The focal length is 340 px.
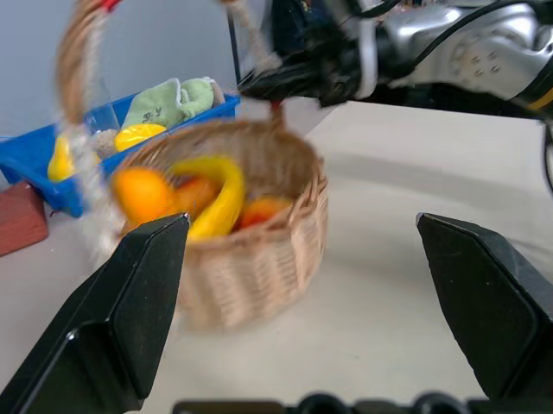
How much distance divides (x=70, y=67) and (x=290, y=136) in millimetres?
187

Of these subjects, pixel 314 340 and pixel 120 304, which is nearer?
pixel 120 304

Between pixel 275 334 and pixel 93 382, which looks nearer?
pixel 93 382

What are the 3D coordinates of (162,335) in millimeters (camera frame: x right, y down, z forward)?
(-26, 30, 79)

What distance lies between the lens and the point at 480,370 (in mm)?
74

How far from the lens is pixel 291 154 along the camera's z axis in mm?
320

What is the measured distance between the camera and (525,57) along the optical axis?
241 millimetres

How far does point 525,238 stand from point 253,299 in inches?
11.30

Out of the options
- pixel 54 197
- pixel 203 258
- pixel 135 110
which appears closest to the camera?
pixel 203 258

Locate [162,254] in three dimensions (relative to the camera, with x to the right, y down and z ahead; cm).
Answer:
(-2.7, 1.1, 8.1)

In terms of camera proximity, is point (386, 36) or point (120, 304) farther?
point (386, 36)

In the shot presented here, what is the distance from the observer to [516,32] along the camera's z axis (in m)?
0.241

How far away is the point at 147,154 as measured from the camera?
1.094 feet

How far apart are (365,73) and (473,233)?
0.772 feet

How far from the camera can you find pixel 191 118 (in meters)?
0.543

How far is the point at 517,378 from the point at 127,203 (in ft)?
0.930

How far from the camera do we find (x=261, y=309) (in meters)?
0.256

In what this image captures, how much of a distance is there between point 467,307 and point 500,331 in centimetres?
1.1

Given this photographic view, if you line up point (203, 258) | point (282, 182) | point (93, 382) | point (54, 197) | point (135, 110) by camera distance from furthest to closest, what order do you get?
1. point (135, 110)
2. point (54, 197)
3. point (282, 182)
4. point (203, 258)
5. point (93, 382)

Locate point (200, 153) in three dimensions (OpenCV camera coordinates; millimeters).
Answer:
(-79, -59, 365)

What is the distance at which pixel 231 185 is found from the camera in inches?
12.36

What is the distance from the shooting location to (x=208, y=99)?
1.937 feet

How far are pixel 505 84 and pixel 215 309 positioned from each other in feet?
0.903
